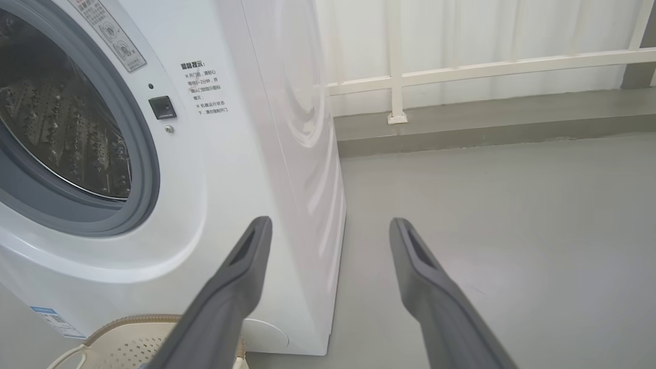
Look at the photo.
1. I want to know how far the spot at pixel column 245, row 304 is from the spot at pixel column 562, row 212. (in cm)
roughly 90 centimetres
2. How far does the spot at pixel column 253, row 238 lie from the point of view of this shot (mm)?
roughly 92 millimetres
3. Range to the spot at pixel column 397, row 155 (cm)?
roughly 112 centimetres
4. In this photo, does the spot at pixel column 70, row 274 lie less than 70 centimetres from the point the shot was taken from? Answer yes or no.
yes
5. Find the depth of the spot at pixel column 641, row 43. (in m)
roughly 0.98 metres
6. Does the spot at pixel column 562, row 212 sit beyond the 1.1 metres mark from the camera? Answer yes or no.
no
